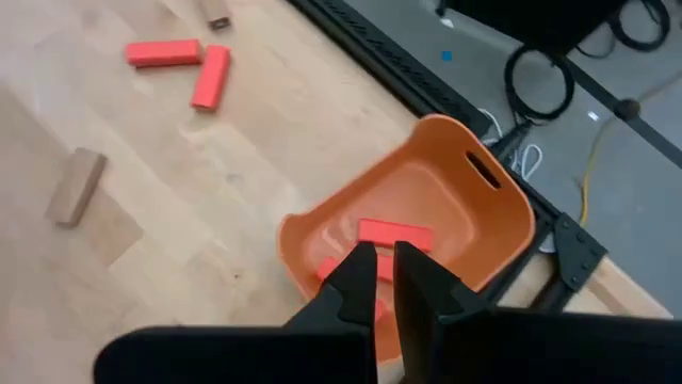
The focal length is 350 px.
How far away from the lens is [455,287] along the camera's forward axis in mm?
76

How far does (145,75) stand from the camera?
1.266 ft

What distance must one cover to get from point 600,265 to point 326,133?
33.8 cm

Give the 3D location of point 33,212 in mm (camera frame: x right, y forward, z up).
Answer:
(-308, 340, -19)

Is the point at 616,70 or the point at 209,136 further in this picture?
the point at 616,70

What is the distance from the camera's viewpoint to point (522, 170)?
4.400 ft

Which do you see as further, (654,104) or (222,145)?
(654,104)

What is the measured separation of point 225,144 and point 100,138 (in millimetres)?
131

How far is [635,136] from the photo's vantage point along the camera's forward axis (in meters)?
1.42

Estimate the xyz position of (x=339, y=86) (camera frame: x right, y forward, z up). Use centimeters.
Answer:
(-0.4, 40.4, 12.5)

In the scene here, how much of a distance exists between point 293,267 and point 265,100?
0.652 ft

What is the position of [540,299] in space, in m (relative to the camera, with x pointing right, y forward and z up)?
(0.205, 0.353, -0.109)

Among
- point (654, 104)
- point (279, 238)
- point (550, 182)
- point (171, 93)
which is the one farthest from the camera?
point (654, 104)

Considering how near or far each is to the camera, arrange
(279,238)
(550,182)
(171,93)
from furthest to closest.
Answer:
(550,182), (171,93), (279,238)

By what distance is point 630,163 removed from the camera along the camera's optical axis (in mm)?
1385

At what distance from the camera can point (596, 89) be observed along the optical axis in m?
1.47

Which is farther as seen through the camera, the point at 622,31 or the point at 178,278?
the point at 622,31

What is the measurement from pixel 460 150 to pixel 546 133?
50.66 inches

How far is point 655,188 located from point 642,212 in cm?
13.1

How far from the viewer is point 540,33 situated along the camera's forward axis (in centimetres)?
134.9

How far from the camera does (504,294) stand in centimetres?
34.2

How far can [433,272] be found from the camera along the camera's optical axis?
8.3cm

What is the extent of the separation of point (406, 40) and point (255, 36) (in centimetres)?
117.3
